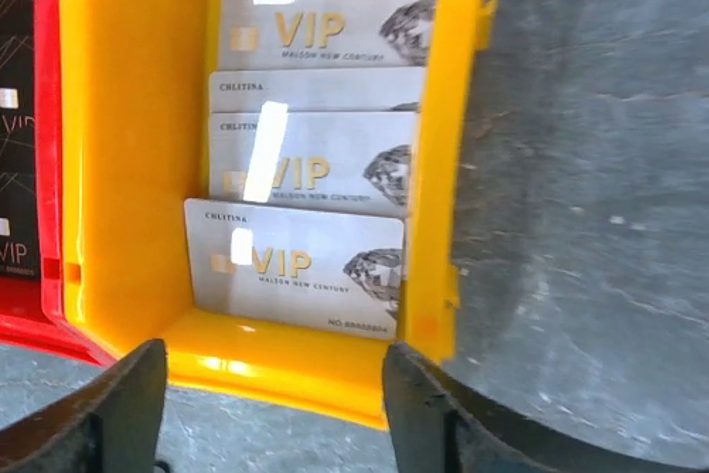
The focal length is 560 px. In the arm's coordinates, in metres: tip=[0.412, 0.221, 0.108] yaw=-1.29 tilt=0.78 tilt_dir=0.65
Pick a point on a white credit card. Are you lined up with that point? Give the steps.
White credit card: pixel (303, 268)
Going straight down, the gripper lands at: (341, 299)
Error right in the image: about -0.015 m
Error up in the image: about 0.013 m
Image right, in the arm's axes = (cos(yaw), sin(yaw)) = (cos(-1.29), sin(-1.29)) = (0.277, -0.961)
Image up, in the arm's axes = (-sin(yaw), cos(yaw)) = (0.961, 0.277)
Move = error right * image right + error up * image up = -0.015 * (0.277, -0.961) + 0.013 * (0.961, 0.277) = (0.008, 0.018) m
New position = tip + move = (0.412, 0.221) + (0.008, 0.018) = (0.420, 0.239) m
Distance to move = sqrt(0.008^2 + 0.018^2) = 0.01970 m
Lined up (within 0.02 m)? 0.01970 < 0.02, so yes
